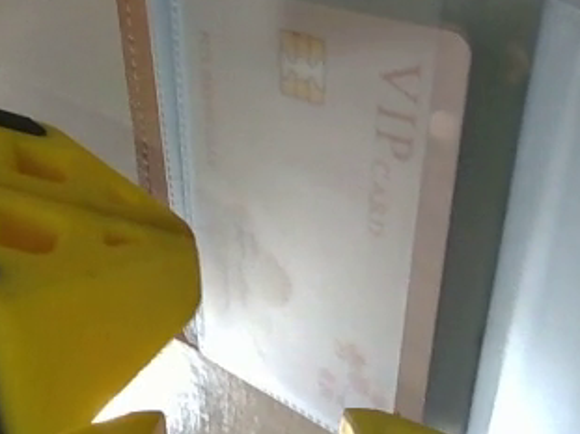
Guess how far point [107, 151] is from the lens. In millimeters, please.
179

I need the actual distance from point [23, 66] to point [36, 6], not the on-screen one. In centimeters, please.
2.1

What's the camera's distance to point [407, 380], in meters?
0.141

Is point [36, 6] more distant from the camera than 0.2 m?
no

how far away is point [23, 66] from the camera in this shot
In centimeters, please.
18.7

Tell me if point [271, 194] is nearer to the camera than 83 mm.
no

